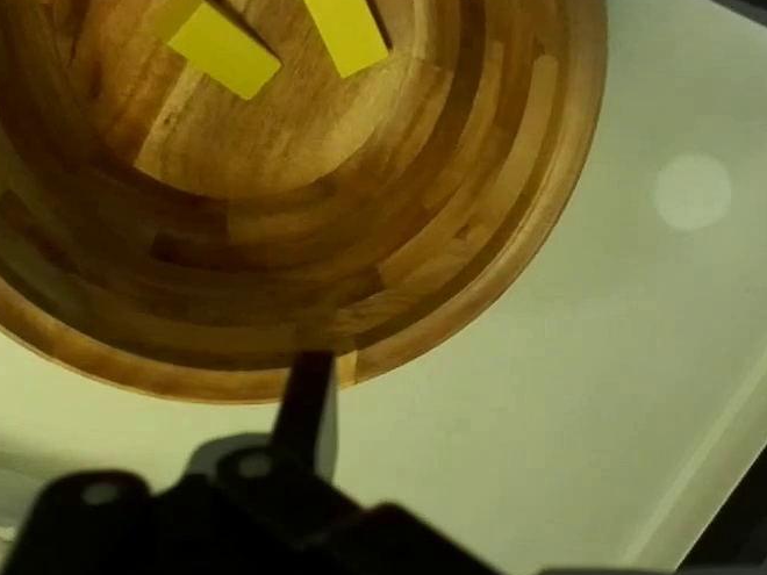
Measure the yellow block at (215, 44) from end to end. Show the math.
Real size ≈ 6.3 cm
Edge pixels: (167, 3), (263, 86)
Apparent size = √((263 - 167)² + (86 - 3)²) = 127 px
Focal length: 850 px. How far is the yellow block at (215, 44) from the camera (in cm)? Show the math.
Depth = focal length · real size / apparent size = 850 · 6.3 / 127 = 42.2 cm
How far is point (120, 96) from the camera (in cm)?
44.9
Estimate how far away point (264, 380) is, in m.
0.412
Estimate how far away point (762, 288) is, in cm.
64.1
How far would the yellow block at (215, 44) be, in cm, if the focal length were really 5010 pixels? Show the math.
Depth = focal length · real size / apparent size = 5010 · 6.3 / 127 = 248.5 cm
